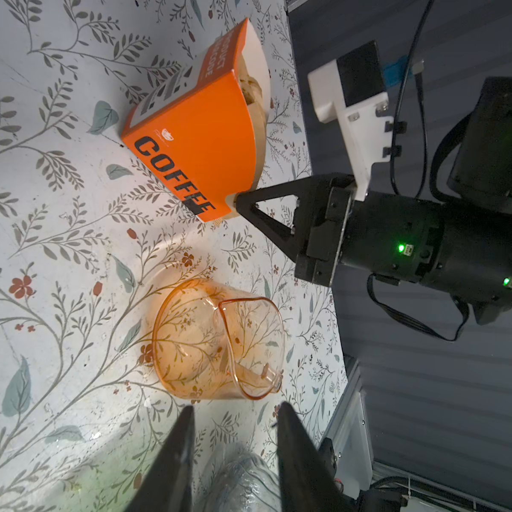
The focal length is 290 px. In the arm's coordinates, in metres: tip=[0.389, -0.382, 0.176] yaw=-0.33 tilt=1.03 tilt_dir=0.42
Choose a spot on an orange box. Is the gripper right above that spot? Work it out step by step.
Orange box: at (202, 133)
Going straight down, the gripper lands at: (51, 363)
Offset right in the image ≈ 0.055 m
Offset up in the image ≈ 0.149 m
Image right, in the arm's axes = (cos(yaw), sin(yaw)) = (cos(-0.33), sin(-0.33)) = (0.946, -0.324)
Image up, in the arm's axes = (-sin(yaw), cos(yaw)) = (0.324, 0.946)
Move = offset right · image right + offset up · image up = 0.055 · (0.946, -0.324) + 0.149 · (0.324, 0.946) = (0.100, 0.123) m
New position = tip + move = (0.389, -0.382) + (0.100, 0.123) = (0.489, -0.259) m
Distance to move = √(0.100² + 0.123²) = 0.159 m
Lined up (within 0.02 m)? 0.159 ≥ 0.02, so no
